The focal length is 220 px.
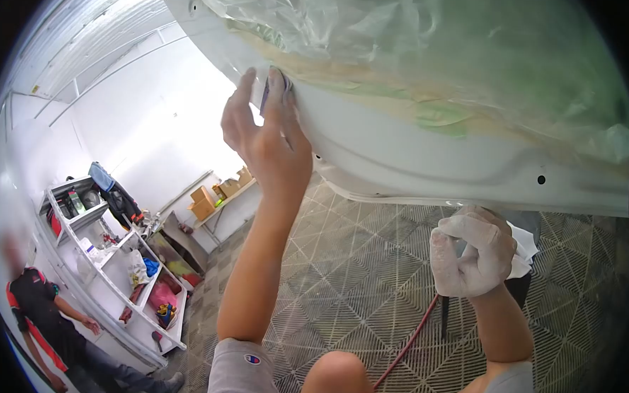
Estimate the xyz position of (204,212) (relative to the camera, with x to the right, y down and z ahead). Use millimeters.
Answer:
(-1313, 181, 2350)

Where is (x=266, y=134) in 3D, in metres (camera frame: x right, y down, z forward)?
(-0.047, -0.061, 0.202)

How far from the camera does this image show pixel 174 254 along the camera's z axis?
1.855 metres

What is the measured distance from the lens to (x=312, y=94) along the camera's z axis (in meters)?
0.197

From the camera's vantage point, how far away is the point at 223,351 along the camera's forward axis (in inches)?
8.51

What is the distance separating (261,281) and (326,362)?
240 millimetres

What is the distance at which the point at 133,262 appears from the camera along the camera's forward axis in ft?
4.520

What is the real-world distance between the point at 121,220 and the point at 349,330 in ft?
7.983

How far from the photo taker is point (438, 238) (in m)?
0.145

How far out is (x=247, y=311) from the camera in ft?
0.830

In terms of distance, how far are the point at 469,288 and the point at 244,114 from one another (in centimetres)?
27.0

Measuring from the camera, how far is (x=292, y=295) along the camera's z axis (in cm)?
119.1

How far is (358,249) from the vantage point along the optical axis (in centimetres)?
125.4

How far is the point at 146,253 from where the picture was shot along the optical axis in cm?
182.2

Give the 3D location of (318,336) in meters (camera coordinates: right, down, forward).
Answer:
(0.018, 0.660, 0.875)
